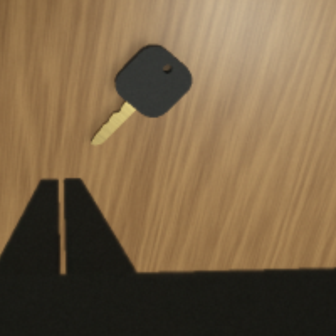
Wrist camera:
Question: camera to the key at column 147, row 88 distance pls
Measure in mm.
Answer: Maybe 223 millimeters.

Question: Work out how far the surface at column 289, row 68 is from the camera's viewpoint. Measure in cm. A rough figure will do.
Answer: I'd say 24 centimeters.

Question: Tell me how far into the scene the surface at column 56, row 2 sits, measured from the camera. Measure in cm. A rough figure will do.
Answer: The depth is 20 centimeters.

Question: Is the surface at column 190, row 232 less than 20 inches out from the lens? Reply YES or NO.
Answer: YES

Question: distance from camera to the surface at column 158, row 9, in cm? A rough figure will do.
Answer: Estimated at 21 centimeters.

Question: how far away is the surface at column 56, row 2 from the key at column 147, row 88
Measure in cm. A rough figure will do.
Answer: Around 5 centimeters, point to point.

